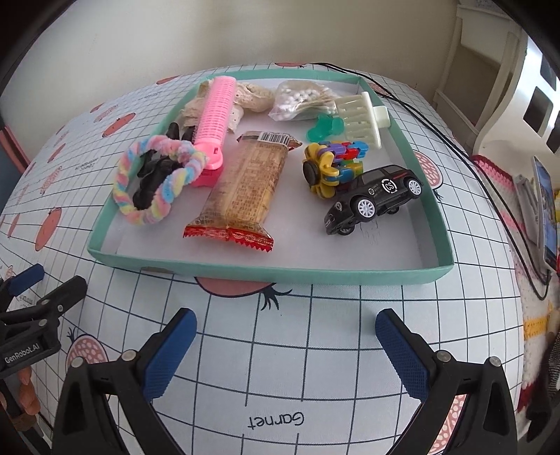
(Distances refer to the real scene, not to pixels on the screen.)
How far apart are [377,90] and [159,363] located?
0.431m

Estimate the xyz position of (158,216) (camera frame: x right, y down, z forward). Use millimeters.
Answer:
(-68, -12, 104)

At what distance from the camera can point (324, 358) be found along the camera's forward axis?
101mm

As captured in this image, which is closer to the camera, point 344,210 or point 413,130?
point 344,210

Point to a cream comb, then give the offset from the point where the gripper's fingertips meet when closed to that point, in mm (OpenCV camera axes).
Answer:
(361, 119), offset (64, -135, 20)

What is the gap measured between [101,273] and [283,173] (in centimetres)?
17.2

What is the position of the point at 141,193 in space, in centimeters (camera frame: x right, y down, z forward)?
(-9.5, -3.0, 12.1)

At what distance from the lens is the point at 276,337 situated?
108 mm

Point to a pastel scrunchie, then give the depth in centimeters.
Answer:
[154,179], 12.6 centimeters

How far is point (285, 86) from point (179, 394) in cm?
26.7

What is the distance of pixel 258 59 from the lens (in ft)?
1.152

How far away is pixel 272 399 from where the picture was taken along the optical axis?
0.091 meters

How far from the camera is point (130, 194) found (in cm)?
12.5

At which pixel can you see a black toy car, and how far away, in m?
(373, 200), 0.108 m

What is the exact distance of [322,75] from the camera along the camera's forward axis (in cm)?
24.5

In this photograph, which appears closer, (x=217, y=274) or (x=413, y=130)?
(x=217, y=274)

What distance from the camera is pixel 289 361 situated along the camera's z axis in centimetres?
10.2

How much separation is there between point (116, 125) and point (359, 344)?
457mm

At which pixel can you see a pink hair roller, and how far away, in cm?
(215, 116), 14.1 cm

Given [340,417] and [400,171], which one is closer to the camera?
[340,417]

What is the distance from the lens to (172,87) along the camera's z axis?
0.317 meters

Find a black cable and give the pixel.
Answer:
(438, 133)

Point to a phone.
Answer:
[546,214]
